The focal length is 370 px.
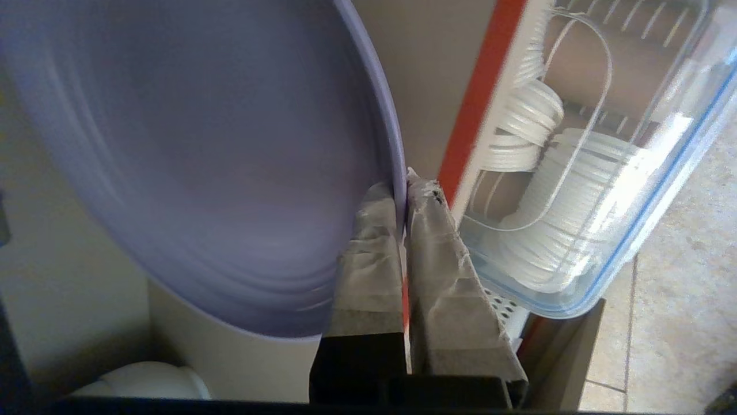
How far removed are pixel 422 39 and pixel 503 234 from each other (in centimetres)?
26.3

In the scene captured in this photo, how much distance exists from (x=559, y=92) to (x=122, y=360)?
0.508 meters

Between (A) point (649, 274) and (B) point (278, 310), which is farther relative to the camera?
(A) point (649, 274)

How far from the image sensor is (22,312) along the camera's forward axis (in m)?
0.309

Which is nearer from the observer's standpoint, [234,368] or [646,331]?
[234,368]

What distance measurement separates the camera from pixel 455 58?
0.134 m

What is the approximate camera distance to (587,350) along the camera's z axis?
430 millimetres

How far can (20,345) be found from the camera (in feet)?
1.045

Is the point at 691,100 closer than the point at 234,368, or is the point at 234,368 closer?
the point at 691,100

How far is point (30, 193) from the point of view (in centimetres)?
28.0

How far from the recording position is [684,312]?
1.763 feet

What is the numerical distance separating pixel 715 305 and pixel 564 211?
1.294 feet

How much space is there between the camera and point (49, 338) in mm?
331

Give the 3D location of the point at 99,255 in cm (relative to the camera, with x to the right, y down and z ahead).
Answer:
(-24.6, 4.1, 33.6)

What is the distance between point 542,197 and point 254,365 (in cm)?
28.2

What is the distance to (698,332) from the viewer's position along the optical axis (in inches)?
20.96

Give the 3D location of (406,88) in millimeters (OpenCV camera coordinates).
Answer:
(15, -49, 149)

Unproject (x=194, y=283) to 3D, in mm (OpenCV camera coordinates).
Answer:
(-91, 38, 193)

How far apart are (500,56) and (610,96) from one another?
23.6 cm

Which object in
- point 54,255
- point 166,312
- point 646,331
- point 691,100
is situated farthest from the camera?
point 646,331

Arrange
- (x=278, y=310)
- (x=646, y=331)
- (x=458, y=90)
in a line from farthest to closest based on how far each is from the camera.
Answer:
1. (x=646, y=331)
2. (x=278, y=310)
3. (x=458, y=90)

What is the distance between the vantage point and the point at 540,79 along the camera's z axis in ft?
1.108

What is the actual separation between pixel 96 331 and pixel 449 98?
0.401 meters
